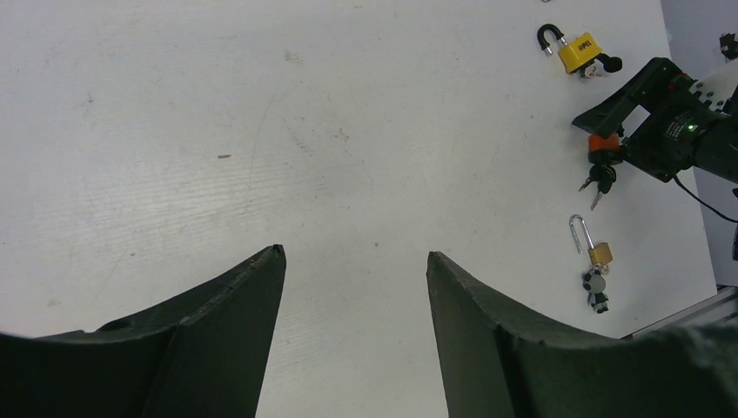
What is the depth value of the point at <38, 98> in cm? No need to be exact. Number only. 33
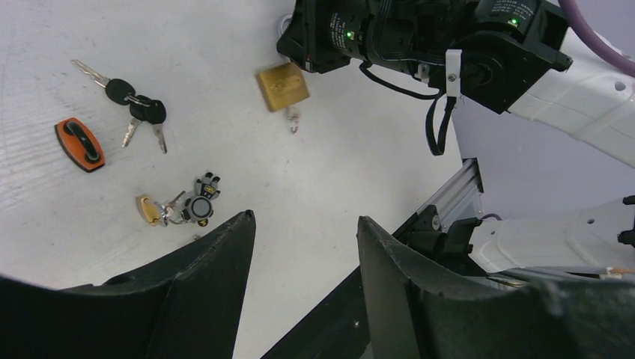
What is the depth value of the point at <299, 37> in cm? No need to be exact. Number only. 37
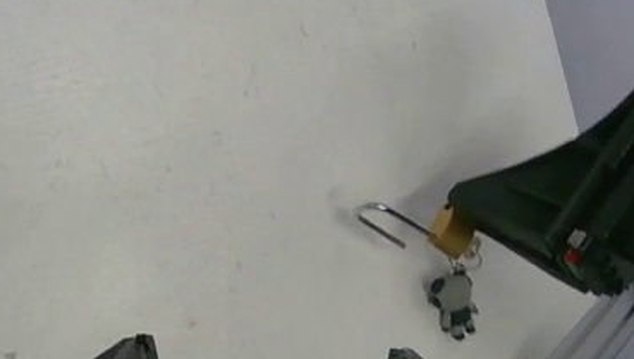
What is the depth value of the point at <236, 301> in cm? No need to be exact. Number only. 39
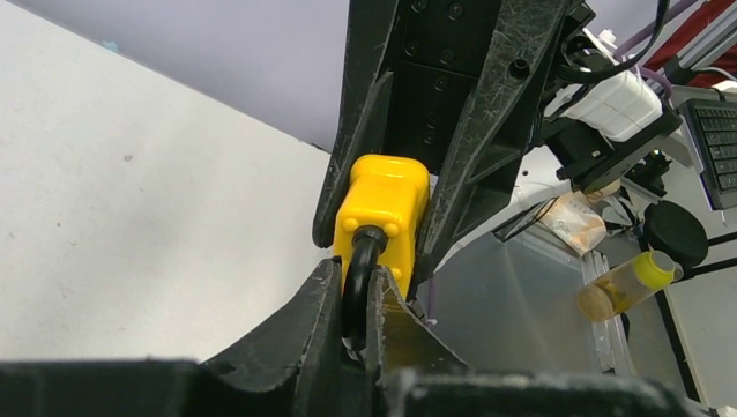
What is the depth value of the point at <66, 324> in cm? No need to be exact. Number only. 51
